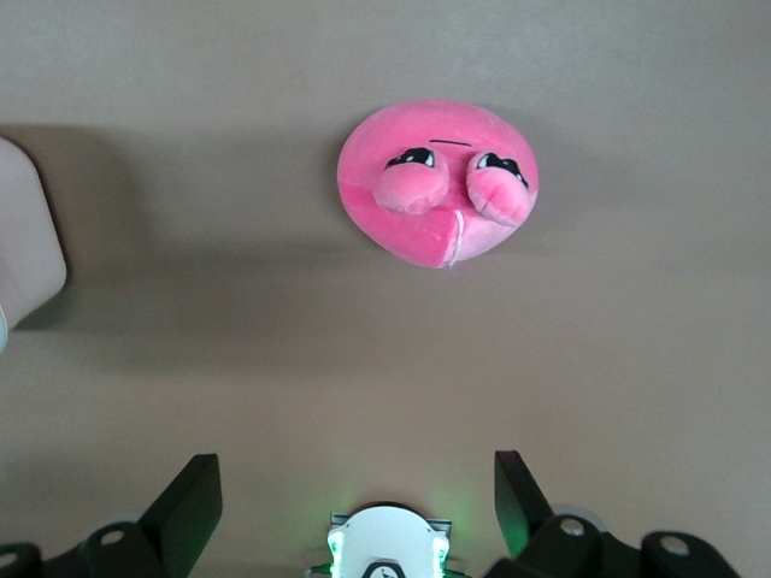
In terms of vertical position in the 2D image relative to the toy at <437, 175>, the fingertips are further down.
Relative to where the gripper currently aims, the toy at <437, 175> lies 4.7cm to the right and 12.1cm up.
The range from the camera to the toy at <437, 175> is 32.3cm.
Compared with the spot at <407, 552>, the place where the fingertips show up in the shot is higher.
